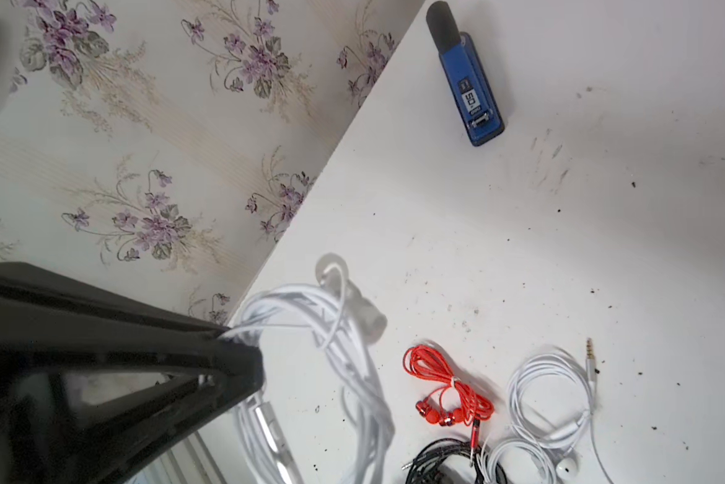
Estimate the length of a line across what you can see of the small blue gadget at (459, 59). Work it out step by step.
Physical size ≈ 15.2 cm
Opposite edges: (438, 0), (489, 139)
Apparent size = √((489 − 438)² + (139 − 0)²) = 148 px
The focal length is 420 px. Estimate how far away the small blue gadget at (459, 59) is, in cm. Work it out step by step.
Depth = focal length × physical size ÷ apparent size = 420 × 15.2 ÷ 148 = 43.1 cm
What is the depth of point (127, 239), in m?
0.500
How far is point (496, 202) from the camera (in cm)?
40.8
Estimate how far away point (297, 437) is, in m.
0.442
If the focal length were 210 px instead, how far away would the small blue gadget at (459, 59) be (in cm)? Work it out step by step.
Depth = focal length × physical size ÷ apparent size = 210 × 15.2 ÷ 148 = 21.6 cm
